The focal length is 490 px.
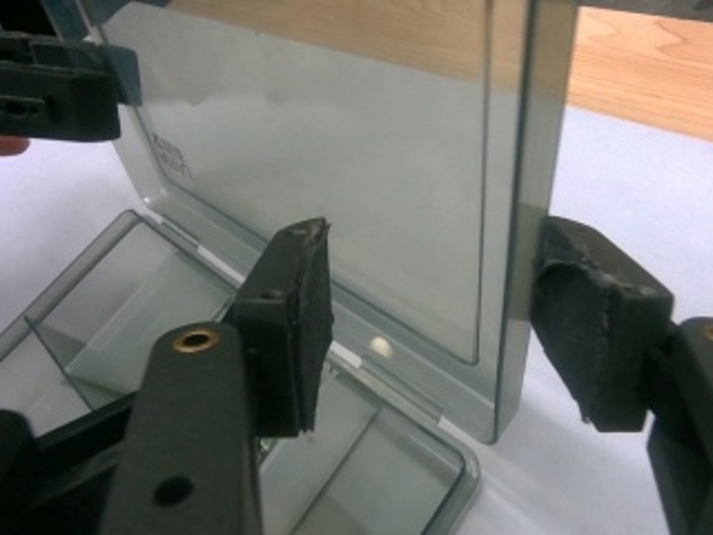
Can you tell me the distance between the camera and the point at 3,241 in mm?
341

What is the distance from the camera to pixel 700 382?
60 millimetres

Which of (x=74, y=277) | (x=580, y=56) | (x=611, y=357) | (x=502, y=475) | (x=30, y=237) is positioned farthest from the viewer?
(x=30, y=237)

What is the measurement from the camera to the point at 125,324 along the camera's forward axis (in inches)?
8.05

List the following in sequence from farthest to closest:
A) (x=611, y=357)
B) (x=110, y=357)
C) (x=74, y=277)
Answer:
(x=74, y=277) > (x=110, y=357) > (x=611, y=357)

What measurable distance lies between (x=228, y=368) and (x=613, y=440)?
13.7cm

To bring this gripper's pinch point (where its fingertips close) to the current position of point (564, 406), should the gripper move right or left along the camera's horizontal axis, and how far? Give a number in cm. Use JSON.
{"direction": "right", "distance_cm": 5.4}

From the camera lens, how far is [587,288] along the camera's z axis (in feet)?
0.27

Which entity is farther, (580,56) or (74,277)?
(580,56)

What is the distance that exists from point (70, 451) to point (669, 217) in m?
0.20

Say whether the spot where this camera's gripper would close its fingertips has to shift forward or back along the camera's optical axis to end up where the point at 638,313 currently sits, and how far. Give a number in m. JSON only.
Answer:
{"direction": "back", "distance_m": 0.040}

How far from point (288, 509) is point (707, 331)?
0.15m

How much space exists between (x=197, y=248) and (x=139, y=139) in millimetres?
56

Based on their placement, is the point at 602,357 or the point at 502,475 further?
the point at 502,475

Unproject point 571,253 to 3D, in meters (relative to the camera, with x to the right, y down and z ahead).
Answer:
(0.040, -0.003, 0.087)

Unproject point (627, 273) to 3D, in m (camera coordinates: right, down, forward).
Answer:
(0.045, 0.001, 0.077)

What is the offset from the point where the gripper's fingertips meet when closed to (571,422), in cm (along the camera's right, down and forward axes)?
(5.5, 4.6, 4.7)

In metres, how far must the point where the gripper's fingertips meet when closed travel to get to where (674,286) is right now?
0.11

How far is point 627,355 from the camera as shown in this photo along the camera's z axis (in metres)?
0.07

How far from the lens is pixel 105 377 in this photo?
0.21m

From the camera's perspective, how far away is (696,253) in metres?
0.17

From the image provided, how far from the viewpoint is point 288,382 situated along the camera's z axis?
8.0 cm

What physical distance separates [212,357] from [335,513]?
12.5 centimetres

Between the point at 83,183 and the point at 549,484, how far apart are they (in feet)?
1.11

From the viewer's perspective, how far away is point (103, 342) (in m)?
0.20

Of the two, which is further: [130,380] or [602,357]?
[130,380]

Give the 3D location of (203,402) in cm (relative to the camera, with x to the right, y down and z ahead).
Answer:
(-1.9, 1.7, 6.4)
